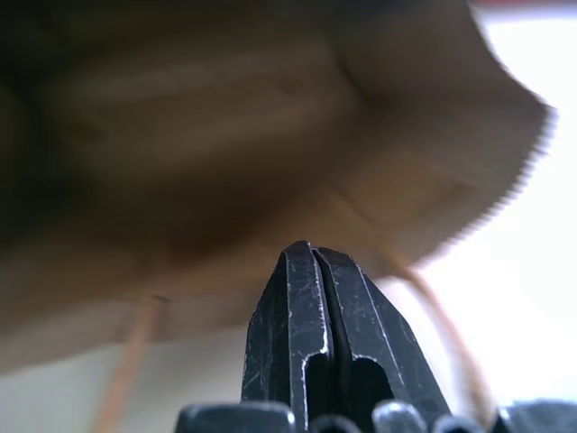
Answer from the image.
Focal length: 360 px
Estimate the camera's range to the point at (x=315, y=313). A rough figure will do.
6 centimetres
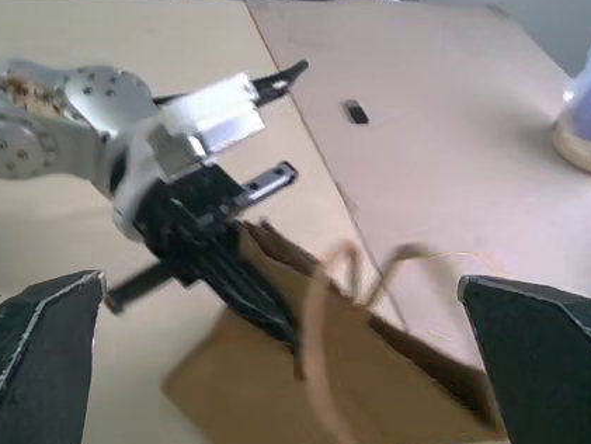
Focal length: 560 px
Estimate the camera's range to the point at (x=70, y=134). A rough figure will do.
27 centimetres
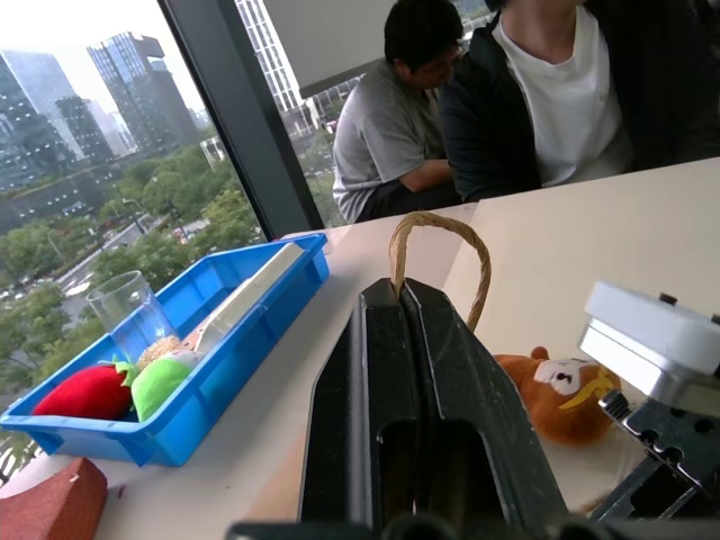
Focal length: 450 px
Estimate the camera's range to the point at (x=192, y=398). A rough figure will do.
39 centimetres
